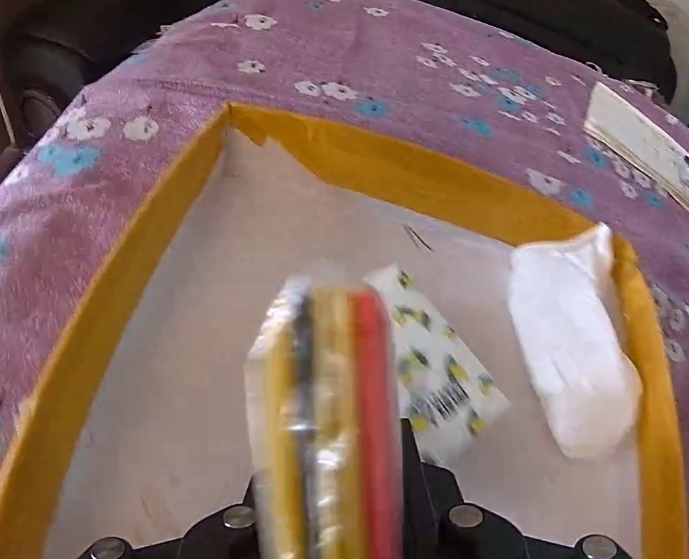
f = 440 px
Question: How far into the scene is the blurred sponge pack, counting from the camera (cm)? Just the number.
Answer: 6.4

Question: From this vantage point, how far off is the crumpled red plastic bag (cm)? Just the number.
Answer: not in frame

